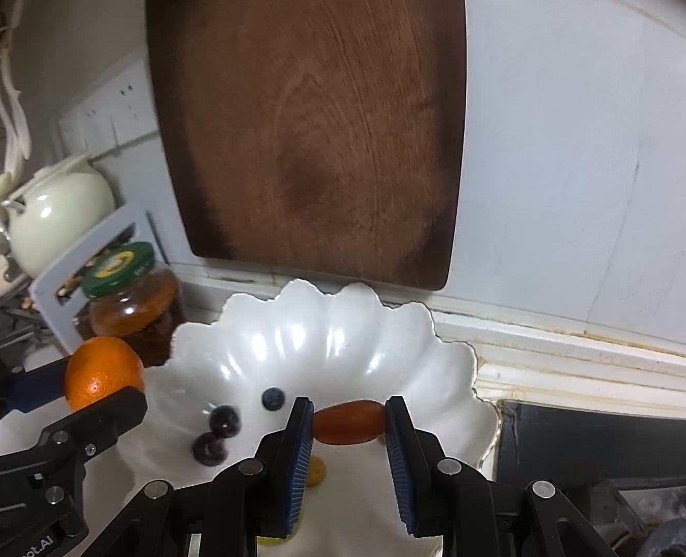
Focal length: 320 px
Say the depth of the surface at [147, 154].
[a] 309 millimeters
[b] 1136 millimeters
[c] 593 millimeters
[a] 309 millimeters
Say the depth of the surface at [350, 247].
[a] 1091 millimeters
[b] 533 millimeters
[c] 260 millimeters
[c] 260 millimeters
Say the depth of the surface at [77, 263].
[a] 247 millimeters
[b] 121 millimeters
[a] 247 millimeters
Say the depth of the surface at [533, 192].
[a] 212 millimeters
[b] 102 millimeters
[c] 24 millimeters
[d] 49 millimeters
[a] 212 millimeters
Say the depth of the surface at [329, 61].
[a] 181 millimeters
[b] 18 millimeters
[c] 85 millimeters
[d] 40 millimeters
[a] 181 millimeters
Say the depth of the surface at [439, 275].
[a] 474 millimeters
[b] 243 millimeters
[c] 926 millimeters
[b] 243 millimeters
